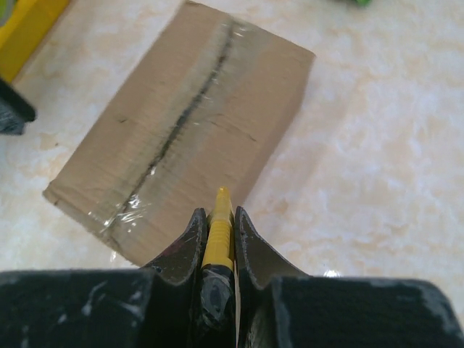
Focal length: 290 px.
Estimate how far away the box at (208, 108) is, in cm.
29.0
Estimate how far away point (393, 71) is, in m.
0.389
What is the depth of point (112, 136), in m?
0.292
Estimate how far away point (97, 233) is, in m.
0.266
